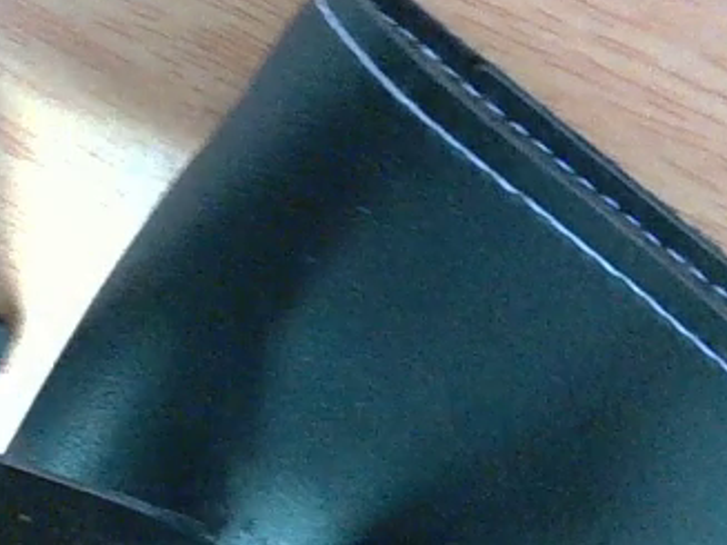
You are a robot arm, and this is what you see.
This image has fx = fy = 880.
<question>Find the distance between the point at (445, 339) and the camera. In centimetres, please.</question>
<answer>Approximately 8.3 centimetres.</answer>
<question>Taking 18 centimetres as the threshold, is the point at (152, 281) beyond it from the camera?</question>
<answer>no</answer>
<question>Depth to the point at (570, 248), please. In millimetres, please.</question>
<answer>The point at (570, 248) sits about 78 millimetres away.</answer>
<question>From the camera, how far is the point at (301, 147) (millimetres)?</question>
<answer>Somewhere near 80 millimetres.</answer>
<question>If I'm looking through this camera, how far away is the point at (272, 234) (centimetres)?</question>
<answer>About 8.4 centimetres from the camera.</answer>
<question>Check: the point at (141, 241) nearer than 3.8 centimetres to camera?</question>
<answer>no</answer>
